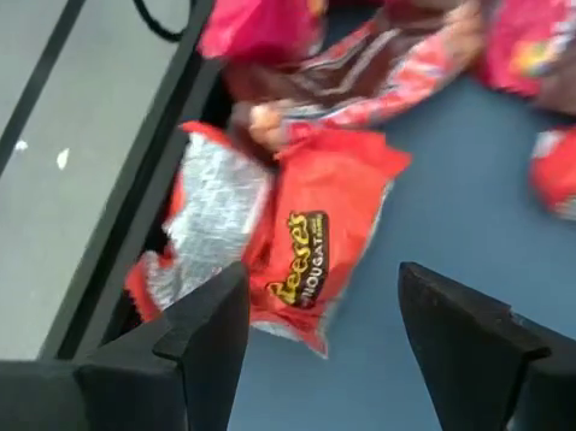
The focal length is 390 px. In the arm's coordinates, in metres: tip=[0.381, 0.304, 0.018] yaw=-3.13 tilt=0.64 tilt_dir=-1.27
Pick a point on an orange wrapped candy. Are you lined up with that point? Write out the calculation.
Orange wrapped candy: at (307, 243)
Where the gripper would land if lowered straight down: (328, 286)
Gap right in the image ≈ -0.005 m
Gap up in the image ≈ 0.012 m
Image right, in the arm's axes = (cos(yaw), sin(yaw)) = (cos(-3.13), sin(-3.13)) = (-1.000, -0.012)
Image up, in the arm's axes = (-sin(yaw), cos(yaw)) = (0.012, -1.000)
Move = gap right × image right + gap up × image up = -0.005 × (-1.000, -0.012) + 0.012 × (0.012, -1.000) = (0.005, -0.012) m
New position = tip + move = (0.381, 0.304) + (0.005, -0.012) = (0.386, 0.292) m
Distance to move = √(0.005² + (-0.012)²) = 0.013 m
Lined up (within 0.02 m)? 0.013 < 0.02, so yes
